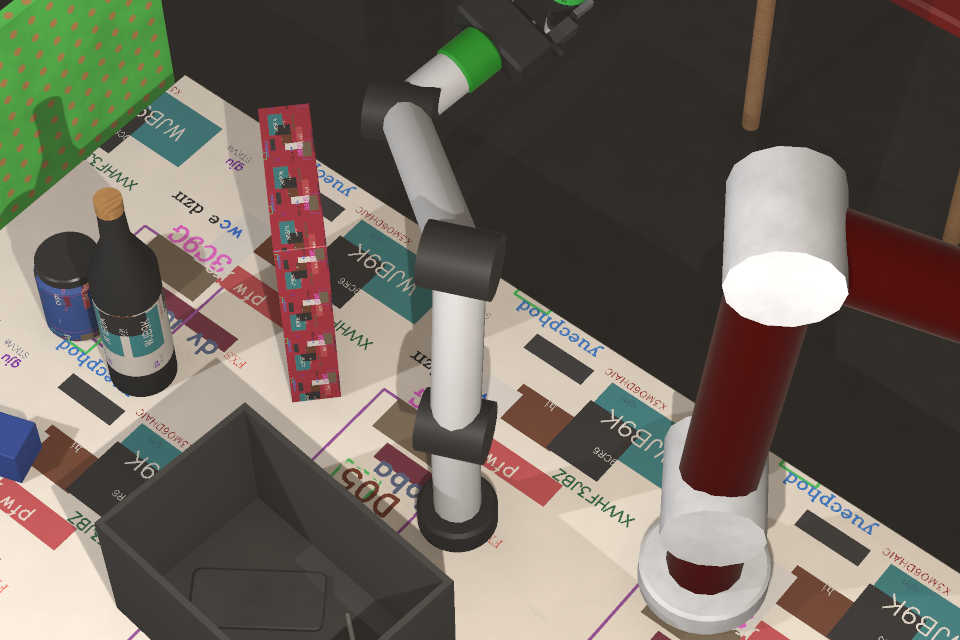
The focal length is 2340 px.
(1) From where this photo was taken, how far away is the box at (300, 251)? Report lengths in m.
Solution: The box at (300, 251) is at a depth of 2.38 metres.
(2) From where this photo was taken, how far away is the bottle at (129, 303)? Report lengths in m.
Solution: The bottle at (129, 303) is at a depth of 2.46 metres.
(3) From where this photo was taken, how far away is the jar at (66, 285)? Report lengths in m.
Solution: The jar at (66, 285) is at a depth of 2.56 metres.
